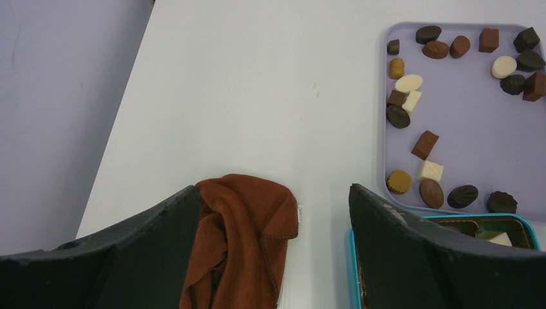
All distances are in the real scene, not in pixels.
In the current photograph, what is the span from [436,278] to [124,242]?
0.081 meters

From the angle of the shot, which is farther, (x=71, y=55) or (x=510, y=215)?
(x=71, y=55)

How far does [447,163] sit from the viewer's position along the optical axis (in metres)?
0.364

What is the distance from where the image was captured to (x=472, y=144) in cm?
37.0

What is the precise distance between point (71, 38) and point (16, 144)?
0.179 metres

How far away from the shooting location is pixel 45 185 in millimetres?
388

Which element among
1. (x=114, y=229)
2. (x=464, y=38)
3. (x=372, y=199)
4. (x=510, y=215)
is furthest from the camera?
(x=464, y=38)

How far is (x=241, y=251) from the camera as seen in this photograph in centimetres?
32.2

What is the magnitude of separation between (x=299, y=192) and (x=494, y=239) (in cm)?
22.2

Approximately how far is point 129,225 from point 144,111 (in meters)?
0.416

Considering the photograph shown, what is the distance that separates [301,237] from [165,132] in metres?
0.263

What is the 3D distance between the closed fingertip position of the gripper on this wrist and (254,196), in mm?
229

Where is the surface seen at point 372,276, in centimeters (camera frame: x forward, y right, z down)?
(11.2, 3.9, 4.9)

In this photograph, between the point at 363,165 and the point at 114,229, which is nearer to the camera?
the point at 114,229

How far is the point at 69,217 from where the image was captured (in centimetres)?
42.1

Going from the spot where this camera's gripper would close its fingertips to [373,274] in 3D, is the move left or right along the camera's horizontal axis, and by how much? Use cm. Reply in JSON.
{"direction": "right", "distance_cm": 4.0}

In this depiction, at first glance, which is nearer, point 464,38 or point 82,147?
point 464,38

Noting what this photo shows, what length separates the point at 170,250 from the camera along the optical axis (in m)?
0.104

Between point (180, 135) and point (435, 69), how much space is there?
40.3 cm

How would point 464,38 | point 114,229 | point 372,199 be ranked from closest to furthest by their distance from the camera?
1. point 114,229
2. point 372,199
3. point 464,38

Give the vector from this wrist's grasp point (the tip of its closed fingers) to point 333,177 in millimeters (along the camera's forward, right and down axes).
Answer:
(229, 78, 12)

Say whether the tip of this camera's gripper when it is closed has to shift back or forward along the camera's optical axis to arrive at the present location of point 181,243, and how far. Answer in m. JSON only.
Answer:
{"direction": "back", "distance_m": 0.032}

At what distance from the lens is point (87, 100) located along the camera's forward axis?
0.450 meters

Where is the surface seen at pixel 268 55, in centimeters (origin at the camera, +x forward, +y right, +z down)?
(46.9, -1.5, -16.9)

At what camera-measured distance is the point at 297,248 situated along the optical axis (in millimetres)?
350

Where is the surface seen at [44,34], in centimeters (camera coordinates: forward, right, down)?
(37.9, -32.0, -16.6)

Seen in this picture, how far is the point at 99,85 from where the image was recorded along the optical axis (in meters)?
0.472
